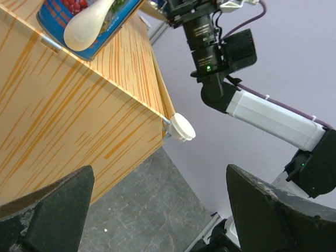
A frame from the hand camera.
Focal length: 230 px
| jaw tips to the white corner cap at pixel (182,127) forward along the approach axis | 0.090 m |
| remaining end effector advance to the can at pixel (61,24) | 0.122 m |
